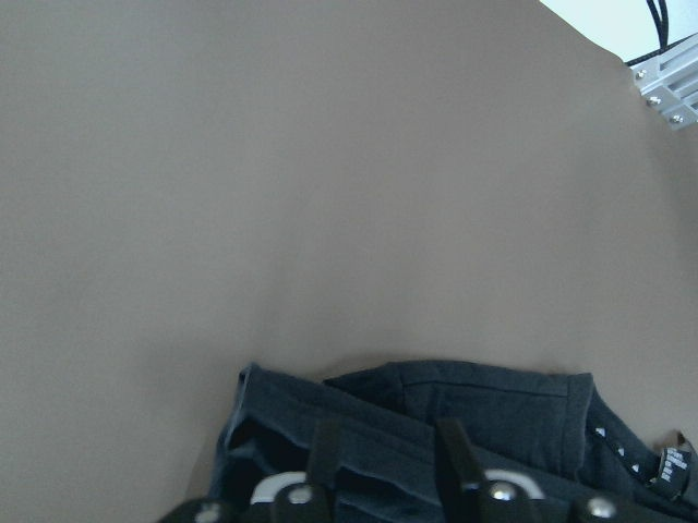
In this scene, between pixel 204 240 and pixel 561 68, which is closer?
pixel 204 240

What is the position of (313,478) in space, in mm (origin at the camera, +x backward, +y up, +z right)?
(-117, -50, -8)

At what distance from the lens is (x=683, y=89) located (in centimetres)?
43.8

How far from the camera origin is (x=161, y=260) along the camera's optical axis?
0.218 metres

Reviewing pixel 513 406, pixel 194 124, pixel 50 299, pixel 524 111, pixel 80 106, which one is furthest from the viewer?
pixel 524 111

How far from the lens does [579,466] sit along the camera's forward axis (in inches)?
12.39

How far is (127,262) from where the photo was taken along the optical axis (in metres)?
0.211

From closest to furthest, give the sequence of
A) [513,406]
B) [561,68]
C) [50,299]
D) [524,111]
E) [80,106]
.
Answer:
[50,299] → [80,106] → [513,406] → [524,111] → [561,68]

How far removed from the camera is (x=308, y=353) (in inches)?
9.46

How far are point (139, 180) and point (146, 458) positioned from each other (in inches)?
4.57

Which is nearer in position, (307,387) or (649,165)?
(307,387)

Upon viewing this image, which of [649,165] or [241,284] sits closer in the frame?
[241,284]

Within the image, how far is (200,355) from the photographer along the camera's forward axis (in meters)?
0.215

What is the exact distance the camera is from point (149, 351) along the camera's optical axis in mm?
206

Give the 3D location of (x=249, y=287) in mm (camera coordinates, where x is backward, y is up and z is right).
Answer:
(-234, -11, -46)

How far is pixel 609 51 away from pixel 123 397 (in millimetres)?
465

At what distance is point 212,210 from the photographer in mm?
235

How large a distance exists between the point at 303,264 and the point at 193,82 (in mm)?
105

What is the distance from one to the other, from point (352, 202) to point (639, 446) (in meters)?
0.259

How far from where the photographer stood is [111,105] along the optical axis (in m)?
0.227

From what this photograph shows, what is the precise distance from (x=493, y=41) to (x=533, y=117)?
0.062 meters

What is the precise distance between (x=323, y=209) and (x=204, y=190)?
0.200 ft

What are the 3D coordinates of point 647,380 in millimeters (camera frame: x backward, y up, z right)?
(-358, -83, 210)
